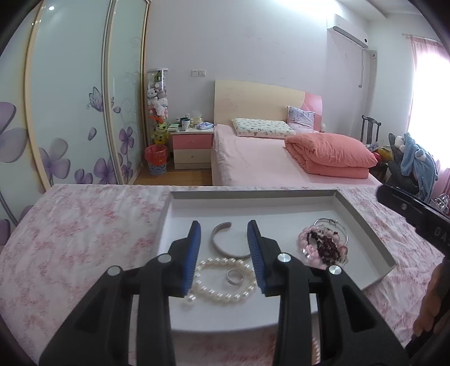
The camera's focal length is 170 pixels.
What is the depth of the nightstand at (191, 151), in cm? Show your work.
Actual span ~ 46.5 cm
Edges: (191, 127), (192, 168)
Span in the image = sqrt((192 - 191)**2 + (168 - 127)**2) = 41 px
Distance = focal length * actual span / span in the image = 170 * 46.5 / 41 = 192.8 cm
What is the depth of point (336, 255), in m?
0.193
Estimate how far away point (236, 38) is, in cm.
152.5
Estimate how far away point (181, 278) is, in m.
0.069
